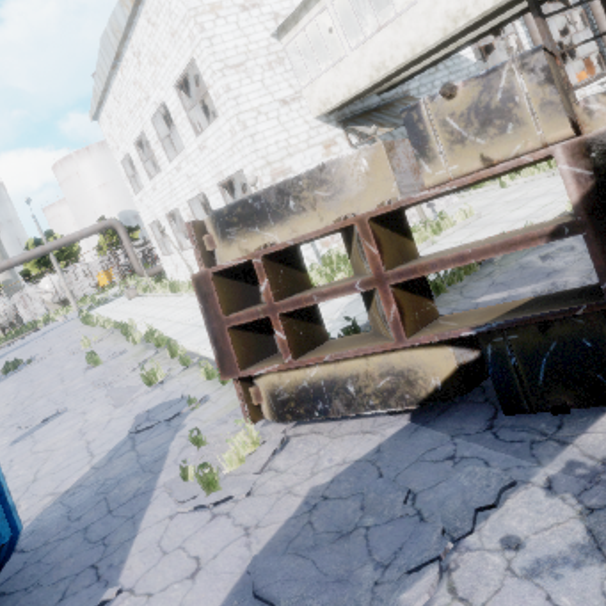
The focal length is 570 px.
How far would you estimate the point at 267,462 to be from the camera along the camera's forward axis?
681 centimetres

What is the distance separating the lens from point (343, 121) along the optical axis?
1855 cm

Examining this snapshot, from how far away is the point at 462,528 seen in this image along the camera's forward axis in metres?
4.52

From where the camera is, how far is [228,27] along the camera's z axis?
1685cm

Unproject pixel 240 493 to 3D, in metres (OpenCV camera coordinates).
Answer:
(-0.68, 1.97, 6.39)

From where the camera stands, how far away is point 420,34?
507 inches

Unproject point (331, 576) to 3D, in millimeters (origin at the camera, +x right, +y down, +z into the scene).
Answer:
(194, 1997, 4604)

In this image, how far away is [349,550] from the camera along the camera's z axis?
4863 millimetres

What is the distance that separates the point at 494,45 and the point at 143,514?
4788 cm

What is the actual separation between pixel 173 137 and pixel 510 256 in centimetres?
2827

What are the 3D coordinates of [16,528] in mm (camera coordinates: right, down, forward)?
(-3205, 2454, 6606)

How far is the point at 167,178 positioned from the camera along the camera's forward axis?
25739 millimetres

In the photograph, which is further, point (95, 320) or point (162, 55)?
point (95, 320)

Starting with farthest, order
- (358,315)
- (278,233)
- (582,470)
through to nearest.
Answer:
(358,315)
(278,233)
(582,470)

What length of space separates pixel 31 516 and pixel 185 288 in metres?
19.1

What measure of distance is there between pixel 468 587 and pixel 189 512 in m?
3.43

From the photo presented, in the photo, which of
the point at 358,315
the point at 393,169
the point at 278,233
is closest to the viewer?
the point at 393,169

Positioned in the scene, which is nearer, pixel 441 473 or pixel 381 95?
pixel 441 473

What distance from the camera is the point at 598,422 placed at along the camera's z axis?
507cm

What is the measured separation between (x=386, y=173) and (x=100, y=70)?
25059 mm

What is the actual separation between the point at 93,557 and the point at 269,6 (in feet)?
54.6

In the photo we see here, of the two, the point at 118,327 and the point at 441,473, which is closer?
the point at 441,473

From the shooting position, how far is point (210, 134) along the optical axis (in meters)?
19.2
